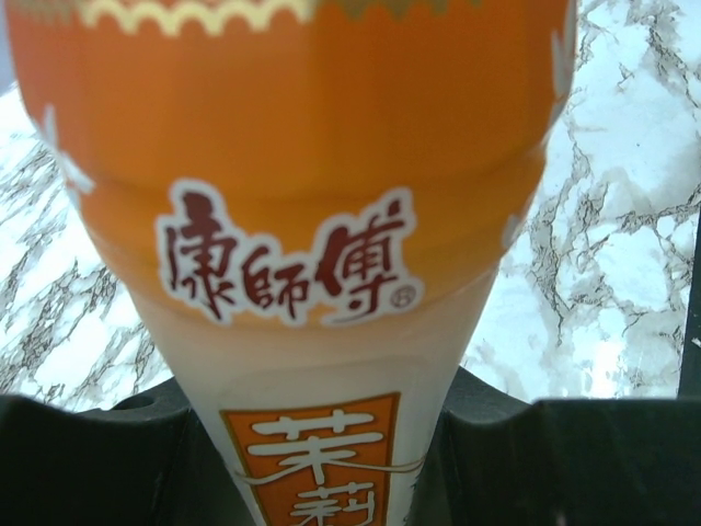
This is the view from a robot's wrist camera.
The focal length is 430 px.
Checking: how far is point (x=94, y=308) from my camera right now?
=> 31.9 centimetres.
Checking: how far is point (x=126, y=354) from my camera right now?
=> 29.4 centimetres.
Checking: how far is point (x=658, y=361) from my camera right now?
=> 23.2 centimetres.
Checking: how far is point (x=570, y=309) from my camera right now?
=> 25.5 centimetres.
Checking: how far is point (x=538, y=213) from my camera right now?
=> 29.1 centimetres.
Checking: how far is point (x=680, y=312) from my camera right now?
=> 24.2 centimetres.
